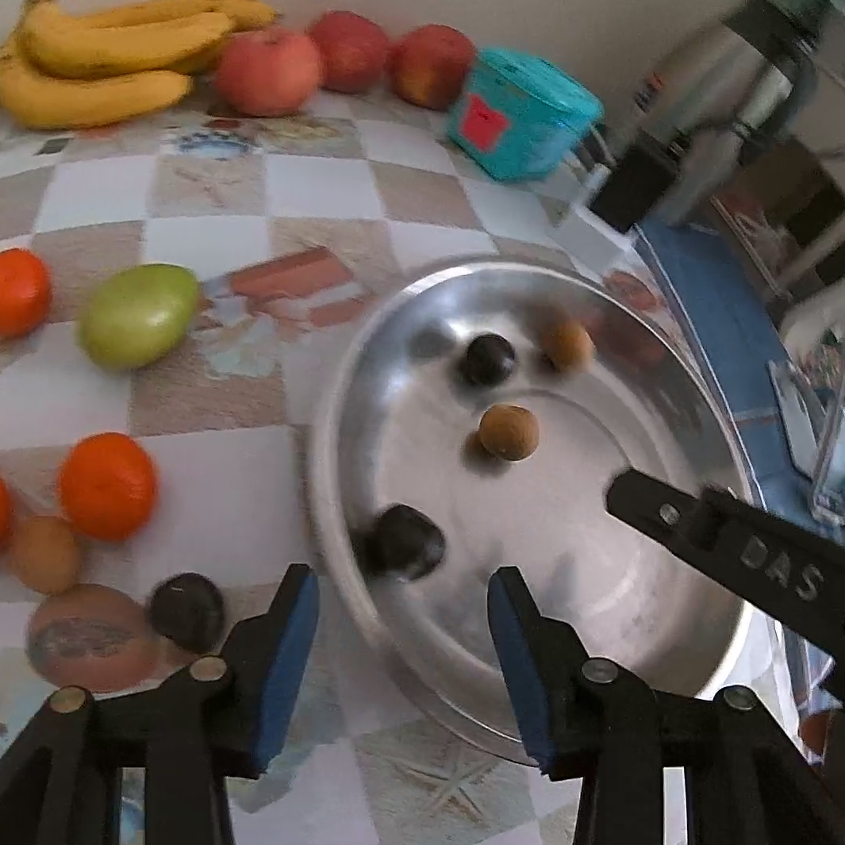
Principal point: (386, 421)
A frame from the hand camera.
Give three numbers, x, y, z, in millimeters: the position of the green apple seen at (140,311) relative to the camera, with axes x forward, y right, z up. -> (160, -97, 52)
